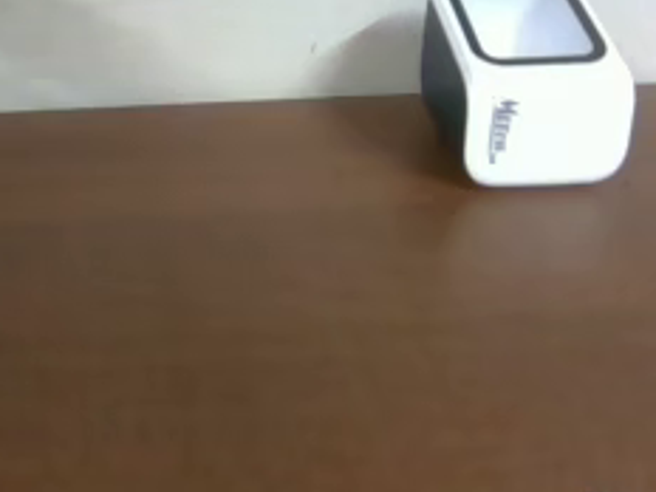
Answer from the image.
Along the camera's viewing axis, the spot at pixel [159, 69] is sixty-one centimetres out.
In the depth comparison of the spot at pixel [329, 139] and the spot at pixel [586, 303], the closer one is the spot at pixel [586, 303].
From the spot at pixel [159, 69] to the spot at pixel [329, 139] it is thirteen centimetres.
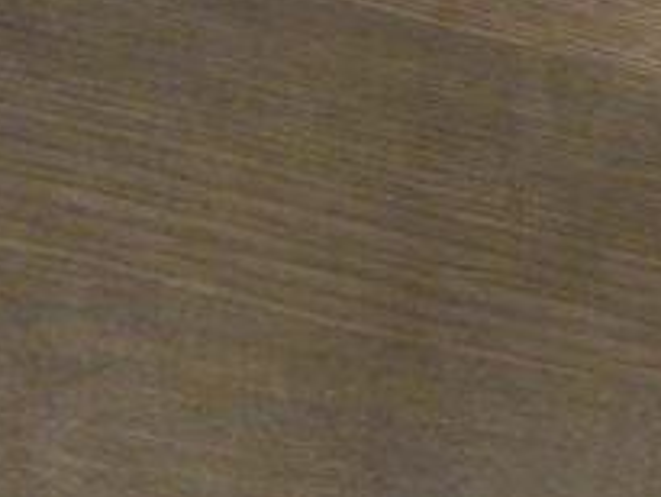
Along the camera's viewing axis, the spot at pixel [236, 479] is thirty-five centimetres out.
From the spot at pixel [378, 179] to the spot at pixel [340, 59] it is four centimetres.
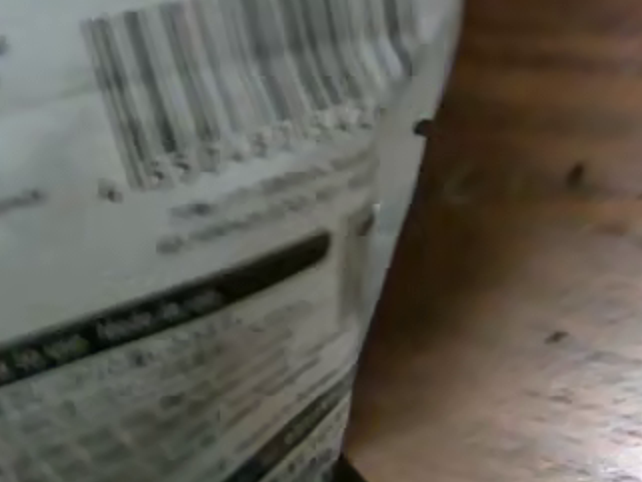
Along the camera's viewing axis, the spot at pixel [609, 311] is eight centimetres out.
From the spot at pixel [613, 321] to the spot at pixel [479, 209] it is two centimetres.
